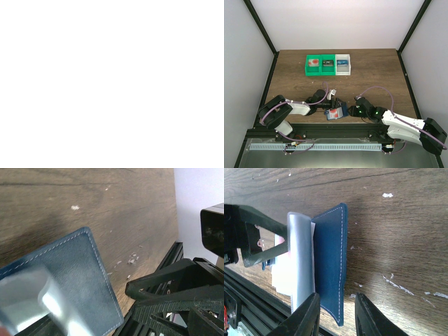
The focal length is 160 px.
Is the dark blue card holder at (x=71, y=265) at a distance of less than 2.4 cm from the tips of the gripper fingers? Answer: No.
